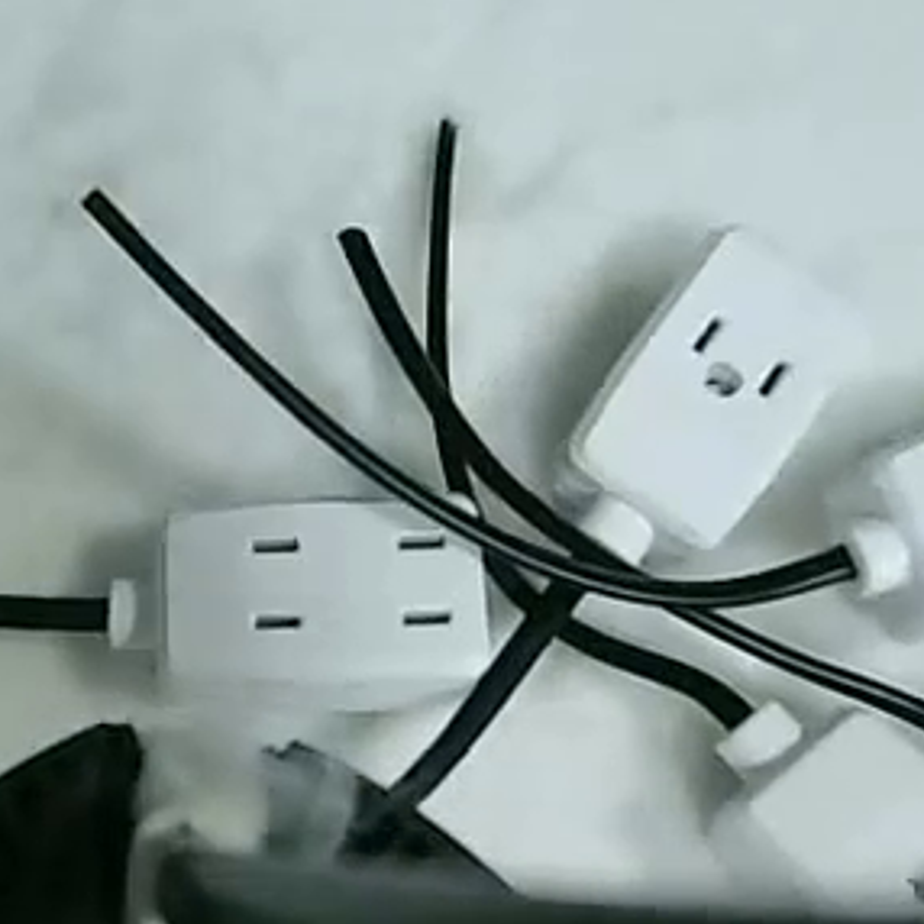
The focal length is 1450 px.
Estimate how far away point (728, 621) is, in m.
0.22
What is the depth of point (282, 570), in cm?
21.3
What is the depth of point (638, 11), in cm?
27.0
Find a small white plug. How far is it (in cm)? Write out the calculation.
Location: (318, 609)
Endpoints: (163, 605), (486, 605)
Size in the image = 486 - 163 = 323 px
True size ≈ 4.7 cm
Distance from the camera = focal length * true size / size in the image = 1450 * 4.7 / 323 = 21.1 cm
